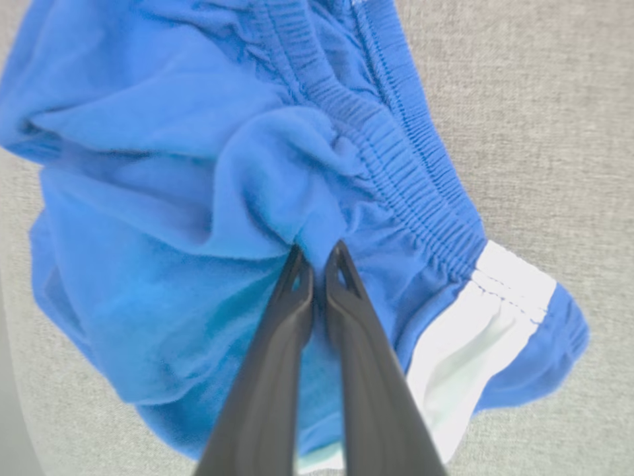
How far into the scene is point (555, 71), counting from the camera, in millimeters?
119 millimeters
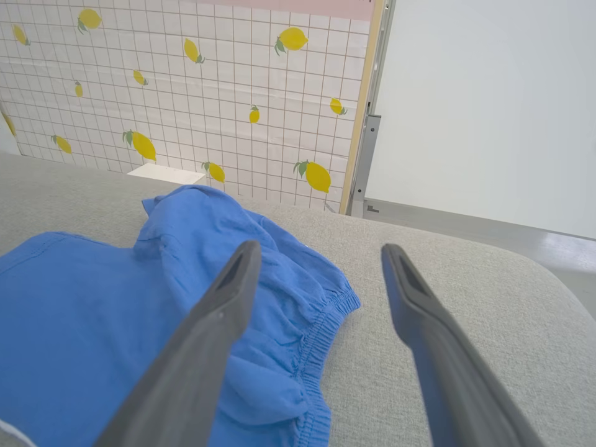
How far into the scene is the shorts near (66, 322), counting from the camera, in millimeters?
235 millimeters
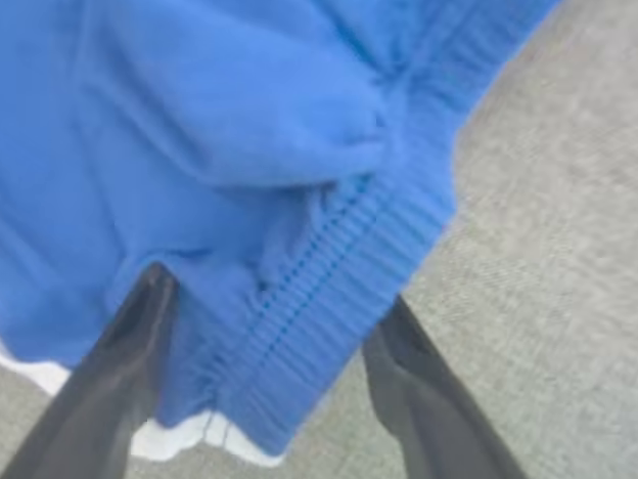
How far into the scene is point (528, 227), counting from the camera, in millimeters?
141 millimeters
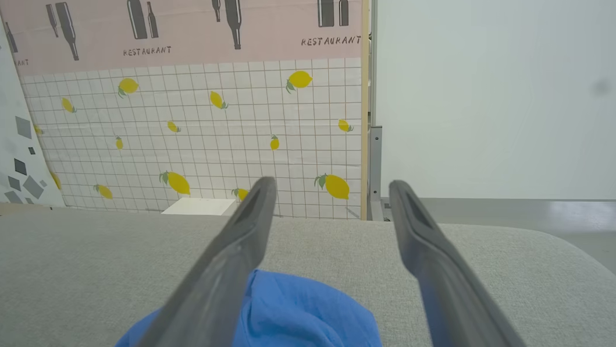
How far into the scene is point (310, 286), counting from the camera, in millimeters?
255 millimeters
